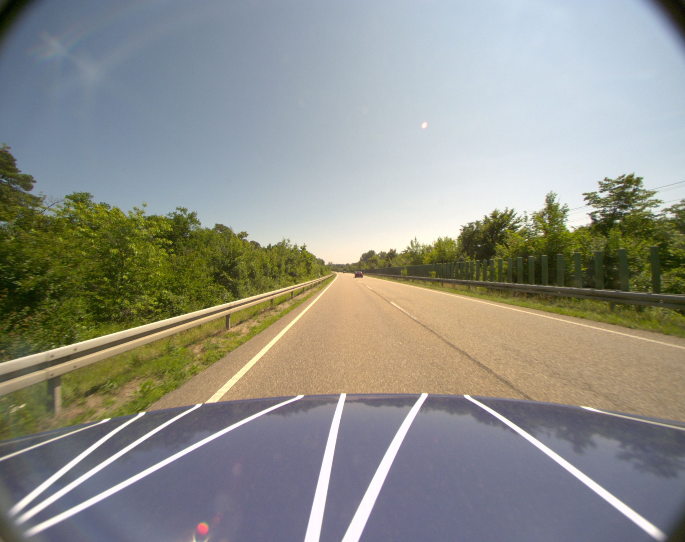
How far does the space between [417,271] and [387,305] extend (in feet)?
50.5

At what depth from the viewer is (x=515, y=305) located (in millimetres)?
9671

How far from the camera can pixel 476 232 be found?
81.9 feet

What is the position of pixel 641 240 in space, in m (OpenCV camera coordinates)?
(16.99, -1.92, 13.74)

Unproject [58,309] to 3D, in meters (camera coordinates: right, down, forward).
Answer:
(-6.75, 0.83, 5.68)

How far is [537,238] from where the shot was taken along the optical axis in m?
14.2

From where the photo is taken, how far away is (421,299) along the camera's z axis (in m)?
13.1

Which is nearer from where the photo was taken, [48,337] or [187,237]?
[48,337]

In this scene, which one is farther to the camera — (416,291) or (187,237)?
(187,237)

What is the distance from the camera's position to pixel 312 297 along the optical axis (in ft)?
52.3

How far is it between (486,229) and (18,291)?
30.4 m

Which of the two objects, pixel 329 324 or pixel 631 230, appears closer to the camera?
pixel 329 324

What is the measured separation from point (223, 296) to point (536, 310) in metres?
14.1

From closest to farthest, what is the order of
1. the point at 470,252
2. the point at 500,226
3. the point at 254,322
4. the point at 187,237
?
the point at 254,322, the point at 500,226, the point at 470,252, the point at 187,237

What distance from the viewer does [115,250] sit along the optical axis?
9.25 metres

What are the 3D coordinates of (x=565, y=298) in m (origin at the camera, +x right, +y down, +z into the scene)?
(7.59, 0.83, 8.24)

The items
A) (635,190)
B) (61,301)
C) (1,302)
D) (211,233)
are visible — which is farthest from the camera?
(211,233)

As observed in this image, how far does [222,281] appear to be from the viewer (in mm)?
13751

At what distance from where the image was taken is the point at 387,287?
22.1 meters

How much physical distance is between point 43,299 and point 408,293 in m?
15.3

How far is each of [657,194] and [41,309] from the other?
25.8 m

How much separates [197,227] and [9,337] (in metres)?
45.7

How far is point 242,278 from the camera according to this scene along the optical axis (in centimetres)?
1464
